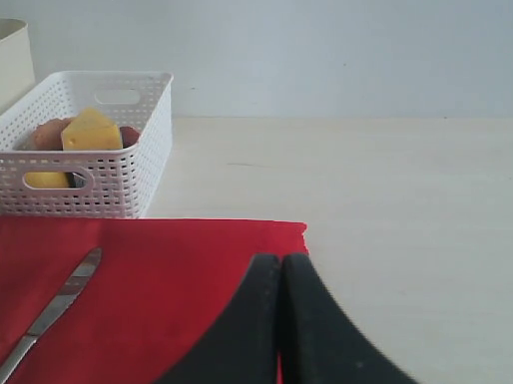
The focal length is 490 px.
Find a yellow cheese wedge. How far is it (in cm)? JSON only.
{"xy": [92, 130], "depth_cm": 46.8}
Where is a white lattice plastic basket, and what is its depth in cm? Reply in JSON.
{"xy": [123, 177], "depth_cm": 43.9}
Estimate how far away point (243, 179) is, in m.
0.556
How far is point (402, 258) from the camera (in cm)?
44.0
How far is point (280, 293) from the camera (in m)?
0.098
